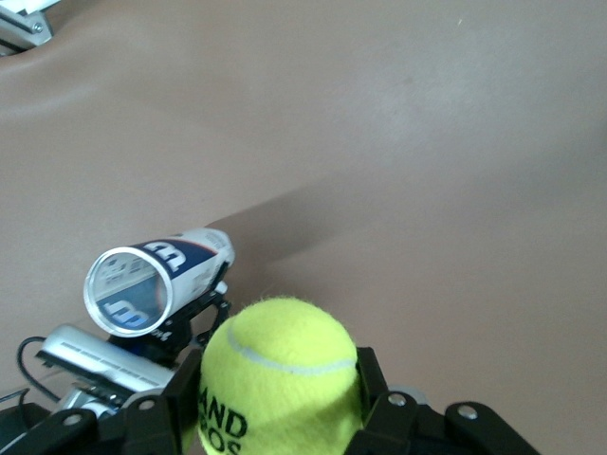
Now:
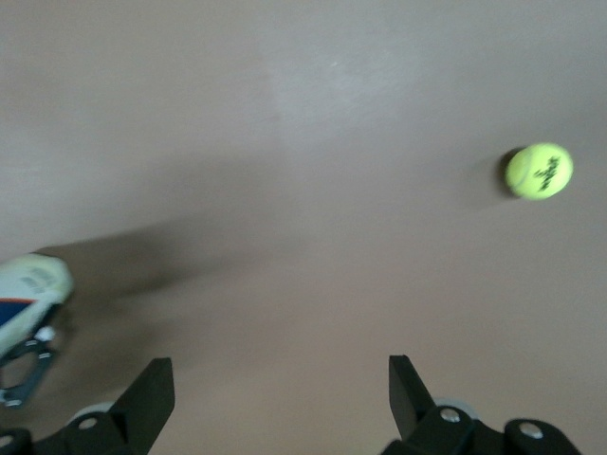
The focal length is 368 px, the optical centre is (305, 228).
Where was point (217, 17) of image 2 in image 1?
out of view
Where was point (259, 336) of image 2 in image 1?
[404, 297]
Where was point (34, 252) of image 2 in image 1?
[202, 225]
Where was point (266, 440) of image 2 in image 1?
hidden
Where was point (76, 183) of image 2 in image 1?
[236, 159]
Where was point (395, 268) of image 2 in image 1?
[541, 217]
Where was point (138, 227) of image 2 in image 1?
[289, 195]
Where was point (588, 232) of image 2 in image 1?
out of view
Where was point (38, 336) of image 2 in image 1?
[217, 288]
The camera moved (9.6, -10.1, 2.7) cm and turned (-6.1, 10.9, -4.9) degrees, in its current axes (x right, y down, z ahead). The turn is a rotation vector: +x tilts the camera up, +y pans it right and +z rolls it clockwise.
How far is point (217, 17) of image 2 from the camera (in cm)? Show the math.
In image 1: out of view, so can't triangulate
Estimated depth: about 40.0 cm
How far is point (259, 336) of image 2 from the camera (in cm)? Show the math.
In image 1: (404, 297)
Lens distortion: small
Corrected for the turn = (404, 297) rotated by (6.1, -10.9, 4.9) degrees = (327, 260)
Parallax in y = 260 - 336 = -76 px
Pixels from centre = 260 - 228 = 32 px
Depth = (focal length * move down - pixels from centre * move ahead) / parallax = (368 * (-10.1) - 32 * 2.7) / (-76) = (-3716.8 - 86.4) / (-76) = -3803.2 / (-76) = 50.0 cm
